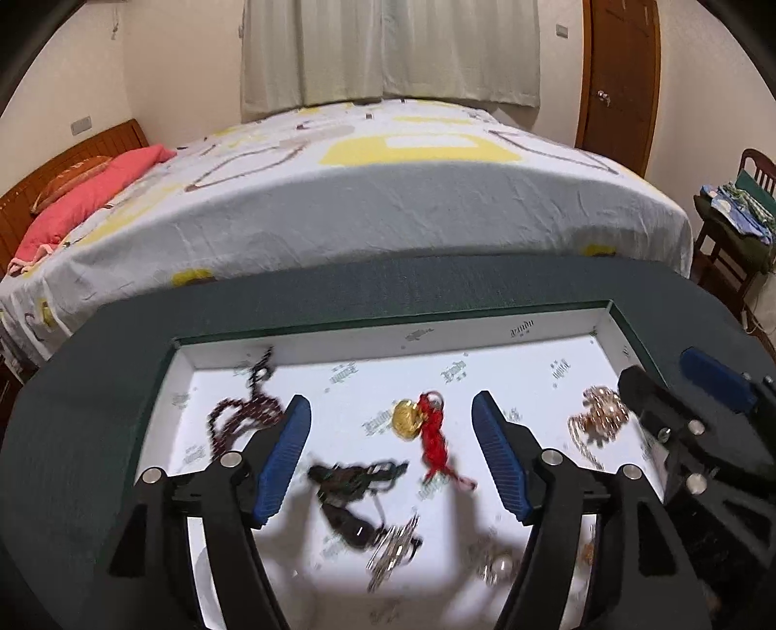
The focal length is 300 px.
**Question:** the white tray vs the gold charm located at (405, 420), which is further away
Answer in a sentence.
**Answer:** It's the white tray.

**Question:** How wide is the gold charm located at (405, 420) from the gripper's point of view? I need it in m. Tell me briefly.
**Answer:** 0.017 metres wide.

